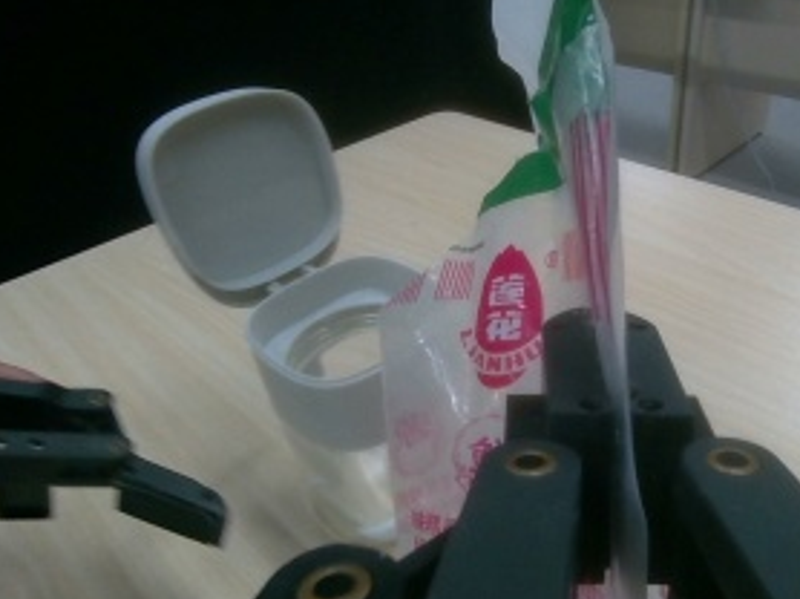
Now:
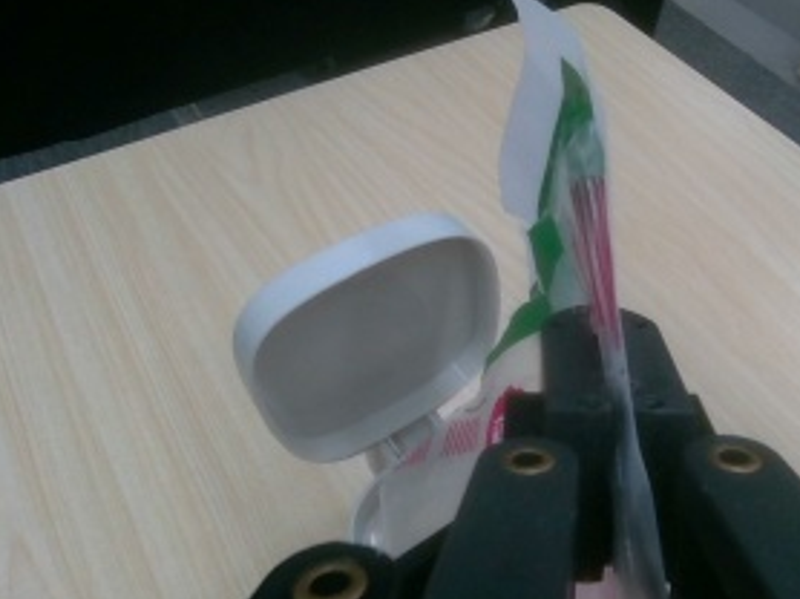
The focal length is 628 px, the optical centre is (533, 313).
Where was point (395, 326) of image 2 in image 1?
[255, 177]
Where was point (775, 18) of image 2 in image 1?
[635, 148]
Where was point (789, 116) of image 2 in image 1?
hidden
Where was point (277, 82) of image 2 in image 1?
hidden
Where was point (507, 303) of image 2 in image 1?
[395, 293]
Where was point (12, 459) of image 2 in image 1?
out of view
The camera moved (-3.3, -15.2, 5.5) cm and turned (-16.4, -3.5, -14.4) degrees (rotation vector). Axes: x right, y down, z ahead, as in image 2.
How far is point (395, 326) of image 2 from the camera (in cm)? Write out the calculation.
Match in image 1: (255, 177)
Lens distortion: small
Without the rotation = (255, 177) rotated by (16.4, 3.5, 14.4) degrees = (338, -92)
Disparity in y = -92 − 326 = -418 px
Pixels from centre = -92 − 313 = -405 px
Depth = (focal length × move down − pixels from centre × move ahead) / disparity = (628 × (-15.2) − (-405) × 5.5) / (-418) = (-9545.6 − (-2227.5)) / (-418) = -7318.1 / (-418) = 17.5 cm
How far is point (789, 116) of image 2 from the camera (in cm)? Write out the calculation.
Match in image 1: hidden, so can't triangulate
Depth by eye ≈ 154.2 cm
